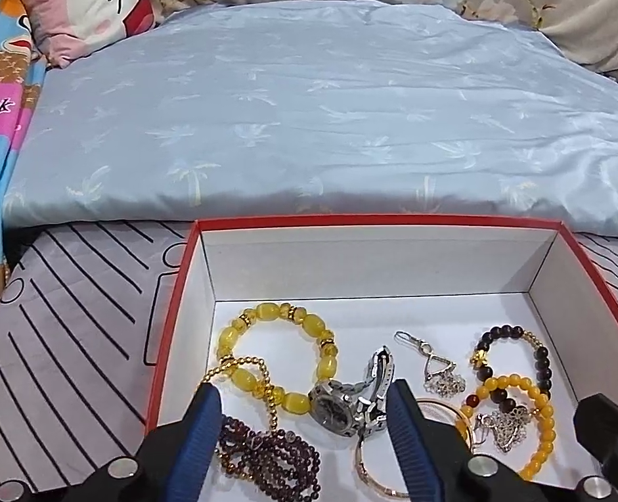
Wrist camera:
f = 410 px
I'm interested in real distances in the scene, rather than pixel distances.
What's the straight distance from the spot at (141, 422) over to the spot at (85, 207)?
18.3cm
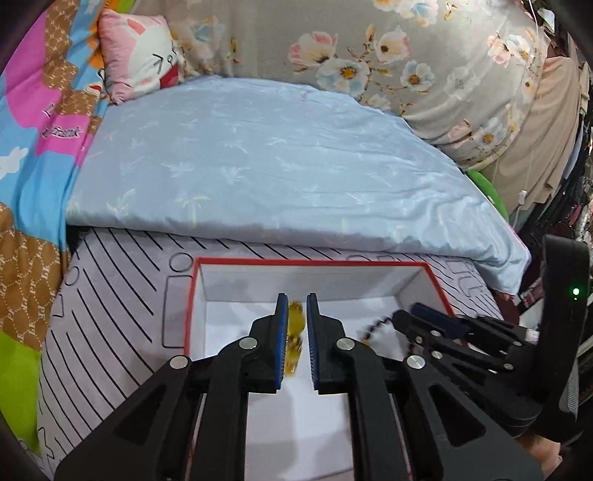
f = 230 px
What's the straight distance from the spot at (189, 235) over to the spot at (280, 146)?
24.2cm
